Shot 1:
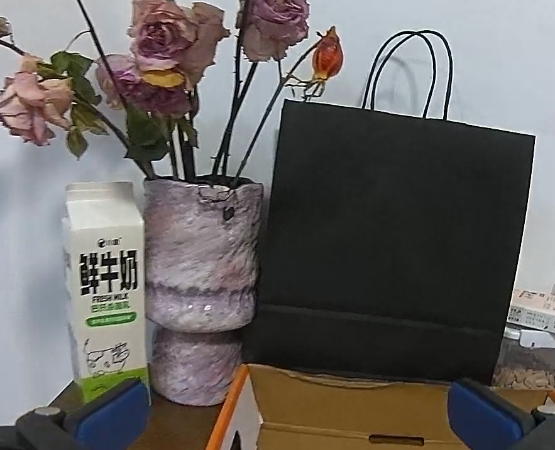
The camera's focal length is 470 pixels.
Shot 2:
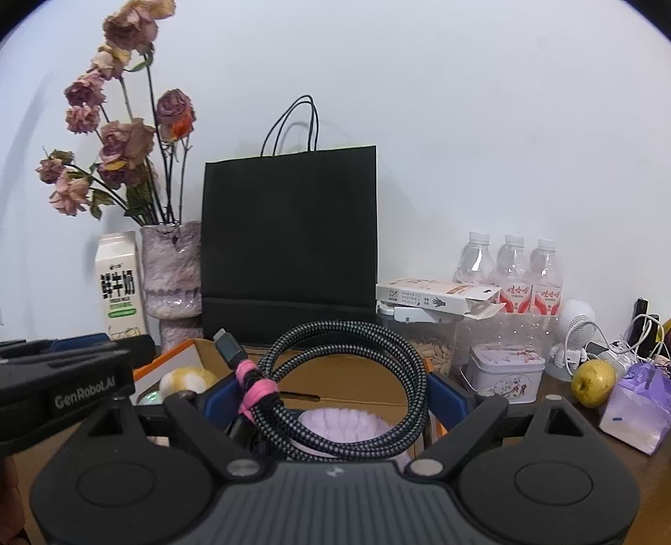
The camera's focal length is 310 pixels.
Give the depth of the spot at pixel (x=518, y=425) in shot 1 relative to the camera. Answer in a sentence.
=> It's roughly 0.092 metres from the lens.
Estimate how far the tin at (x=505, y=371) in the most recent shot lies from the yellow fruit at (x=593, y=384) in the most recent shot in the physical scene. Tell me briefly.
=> Close to 0.137 metres.
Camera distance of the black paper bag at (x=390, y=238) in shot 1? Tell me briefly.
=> Looks like 0.434 metres.
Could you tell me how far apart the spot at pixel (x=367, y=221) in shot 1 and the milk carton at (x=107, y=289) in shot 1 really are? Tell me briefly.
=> About 0.252 metres, straight-line.
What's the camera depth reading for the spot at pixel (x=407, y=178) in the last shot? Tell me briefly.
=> Approximately 0.449 metres.
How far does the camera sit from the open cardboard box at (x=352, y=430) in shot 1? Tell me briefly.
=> 0.432 metres.
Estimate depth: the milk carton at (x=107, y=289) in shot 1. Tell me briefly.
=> 0.414 metres from the camera.
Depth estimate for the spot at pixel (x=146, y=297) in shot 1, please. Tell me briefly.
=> 0.451 metres.
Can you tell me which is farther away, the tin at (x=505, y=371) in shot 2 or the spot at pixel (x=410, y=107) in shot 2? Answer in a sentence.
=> It's the spot at pixel (x=410, y=107) in shot 2.
